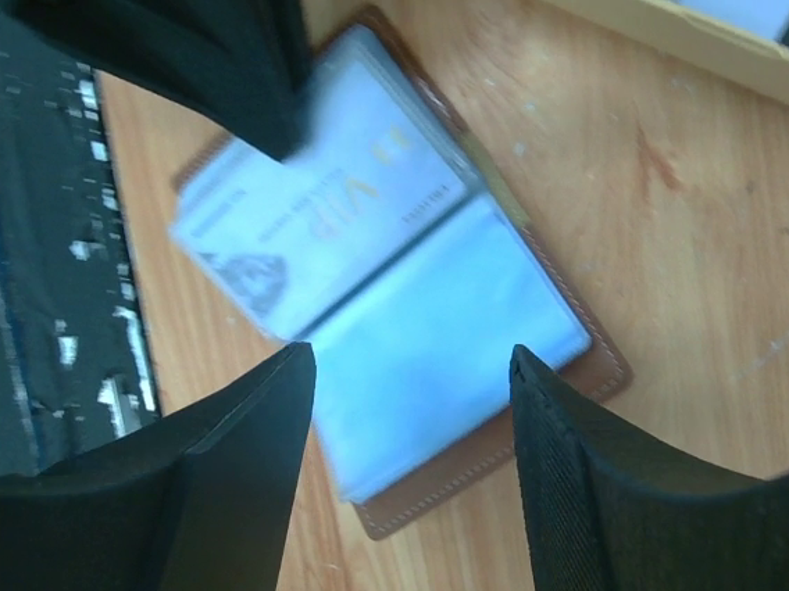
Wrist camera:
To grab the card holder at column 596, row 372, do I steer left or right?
right
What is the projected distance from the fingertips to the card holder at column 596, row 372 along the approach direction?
roughly 2.7 cm
